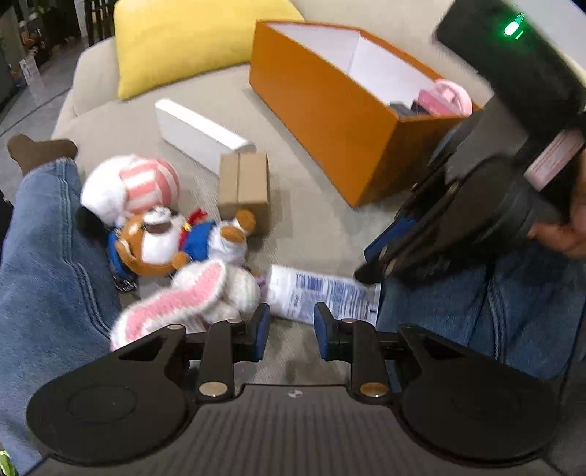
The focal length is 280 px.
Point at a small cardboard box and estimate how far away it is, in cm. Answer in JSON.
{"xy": [245, 187], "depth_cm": 21.7}
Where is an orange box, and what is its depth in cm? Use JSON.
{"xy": [330, 81], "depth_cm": 22.9}
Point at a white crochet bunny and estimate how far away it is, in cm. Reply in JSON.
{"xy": [210, 291], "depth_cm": 16.1}
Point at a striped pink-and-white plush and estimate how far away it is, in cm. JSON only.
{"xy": [151, 181], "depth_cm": 20.6}
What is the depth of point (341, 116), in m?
0.239
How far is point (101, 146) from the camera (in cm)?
32.2
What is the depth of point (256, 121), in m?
0.352
